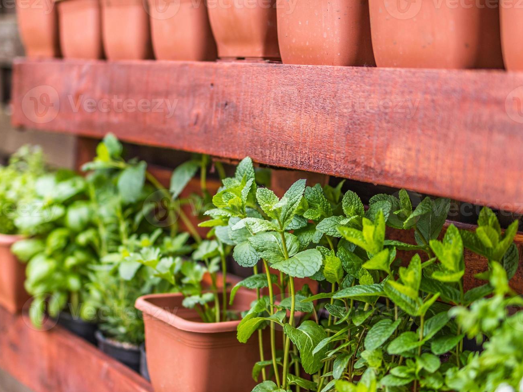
What's the distance to the potted herb located at (1, 219) from the camera position in feet?
In this image, the depth of the potted herb located at (1, 219) is roughly 4.6 ft.

which of the terracotta pot located at (3, 269) and the pot rim located at (180, 320) does the camera see from farther away
In this photo, of the terracotta pot located at (3, 269) and the pot rim located at (180, 320), the more distant one is the terracotta pot.

